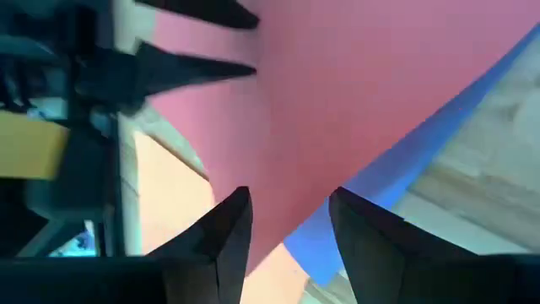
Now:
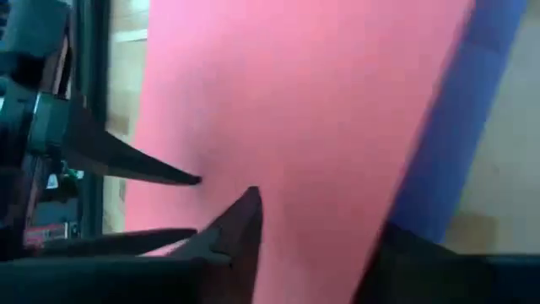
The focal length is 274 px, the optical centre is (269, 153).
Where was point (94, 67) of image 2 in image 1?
out of view
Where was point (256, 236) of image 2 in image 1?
on the gripper
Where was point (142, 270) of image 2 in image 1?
on the gripper
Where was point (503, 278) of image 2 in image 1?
on the gripper
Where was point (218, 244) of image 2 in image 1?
on the gripper
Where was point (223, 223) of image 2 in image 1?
on the gripper
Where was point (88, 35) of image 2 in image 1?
out of view
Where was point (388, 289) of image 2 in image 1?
on the gripper
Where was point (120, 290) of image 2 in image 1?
on the gripper
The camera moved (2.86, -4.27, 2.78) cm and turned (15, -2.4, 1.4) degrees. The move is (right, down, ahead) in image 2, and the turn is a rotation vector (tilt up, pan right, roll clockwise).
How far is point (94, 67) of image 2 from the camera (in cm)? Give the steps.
Match in image 1: out of view, so can't triangulate
Depth ≈ 29.3 cm
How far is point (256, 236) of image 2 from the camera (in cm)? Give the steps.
Match in image 1: it moves with the camera, so can't triangulate
Depth ≈ 8.1 cm
